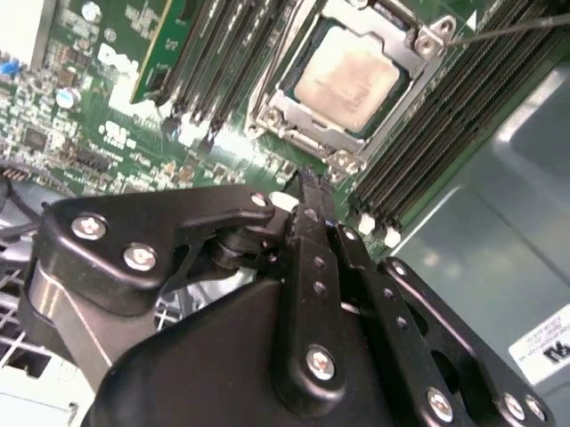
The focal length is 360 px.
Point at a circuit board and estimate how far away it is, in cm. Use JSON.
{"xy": [103, 146], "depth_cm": 19.9}
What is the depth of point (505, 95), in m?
0.189
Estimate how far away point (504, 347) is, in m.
0.145
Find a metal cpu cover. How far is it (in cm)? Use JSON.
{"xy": [365, 52], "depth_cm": 17.0}
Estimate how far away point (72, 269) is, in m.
0.064
